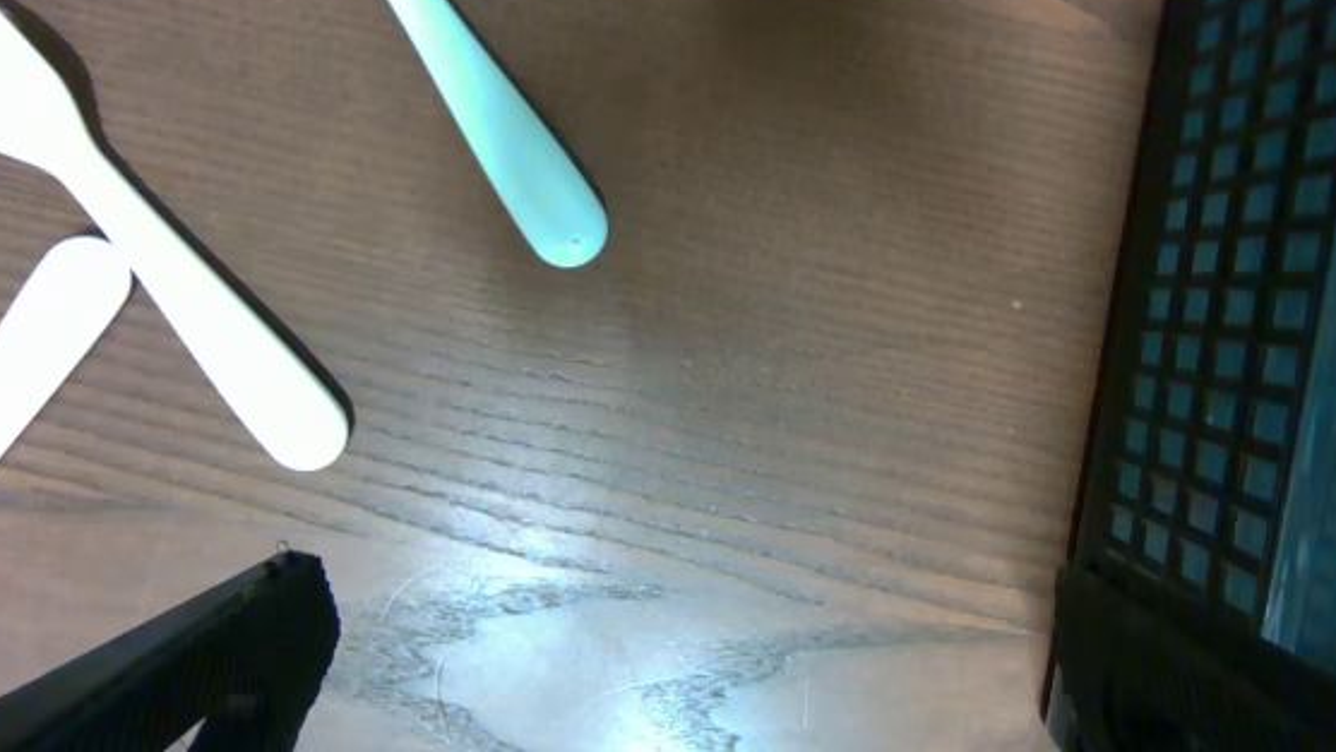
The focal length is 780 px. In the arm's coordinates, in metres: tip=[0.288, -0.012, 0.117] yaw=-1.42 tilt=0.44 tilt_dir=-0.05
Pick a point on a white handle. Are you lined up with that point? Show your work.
White handle: pixel (73, 294)
Where the gripper would land: (639, 425)
Error right in the picture: about -0.152 m
Error up in the picture: about 0.036 m
Picture right, in the arm's axes = (cos(yaw), sin(yaw)) = (cos(-1.42), sin(-1.42)) = (0.150, -0.989)
Picture up, in the arm's axes = (-sin(yaw), cos(yaw)) = (0.989, 0.150)
Move = error right * picture right + error up * picture up = -0.152 * (0.150, -0.989) + 0.036 * (0.989, 0.150) = (0.013, 0.156) m
Goal = tip + move = (0.288, -0.012) + (0.013, 0.156) = (0.301, 0.144) m
Length of the move = sqrt(0.013^2 + 0.156^2) = 0.157 m
Lined up (within 0.02 m)? 0.157 >= 0.02, so no
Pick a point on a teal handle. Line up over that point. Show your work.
Teal handle: pixel (544, 188)
Where the gripper would land: (639, 425)
Error right in the picture: about -0.027 m
Error up in the picture: about 0.066 m
Picture right, in the arm's axes = (cos(yaw), sin(yaw)) = (cos(-1.42), sin(-1.42)) = (0.150, -0.989)
Picture up, in the arm's axes = (-sin(yaw), cos(yaw)) = (0.989, 0.150)
Move = error right * picture right + error up * picture up = -0.027 * (0.150, -0.989) + 0.066 * (0.989, 0.150) = (0.061, 0.037) m
Goal = tip + move = (0.288, -0.012) + (0.061, 0.037) = (0.349, 0.025) m
Length of the move = sqrt(0.061^2 + 0.037^2) = 0.071 m
Lined up before moving (within 0.02 m)? 0.071 >= 0.02, so no
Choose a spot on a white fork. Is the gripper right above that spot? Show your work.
White fork: pixel (10, 102)
Where the gripper would land: (639, 425)
Error right in the picture: about -0.164 m
Error up in the picture: about 0.086 m
Picture right, in the arm's axes = (cos(yaw), sin(yaw)) = (cos(-1.42), sin(-1.42)) = (0.150, -0.989)
Picture up, in the arm's axes = (-sin(yaw), cos(yaw)) = (0.989, 0.150)
Move = error right * picture right + error up * picture up = -0.164 * (0.150, -0.989) + 0.086 * (0.989, 0.150) = (0.060, 0.175) m
Goal = tip + move = (0.288, -0.012) + (0.060, 0.175) = (0.348, 0.163) m
Length of the move = sqrt(0.060^2 + 0.175^2) = 0.185 m
Lined up (within 0.02 m)? 0.185 >= 0.02, so no
